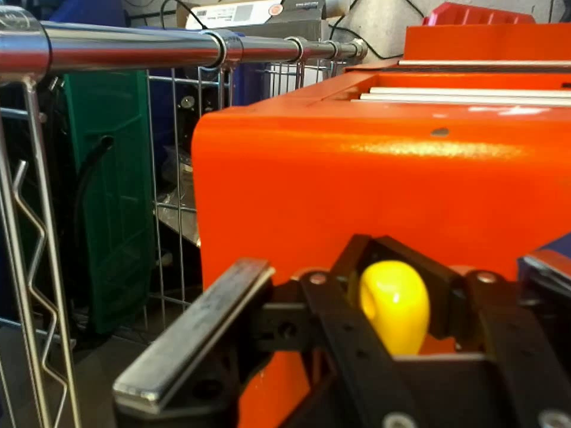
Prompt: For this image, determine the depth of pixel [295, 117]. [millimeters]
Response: 175 millimeters.

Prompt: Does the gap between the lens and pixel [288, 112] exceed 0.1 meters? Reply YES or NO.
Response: YES.

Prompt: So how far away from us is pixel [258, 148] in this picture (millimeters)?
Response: 174 millimeters.

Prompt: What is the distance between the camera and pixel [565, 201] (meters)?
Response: 0.139 meters.

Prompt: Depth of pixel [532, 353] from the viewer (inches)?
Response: 3.4 inches.

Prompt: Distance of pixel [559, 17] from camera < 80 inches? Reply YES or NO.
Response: YES.

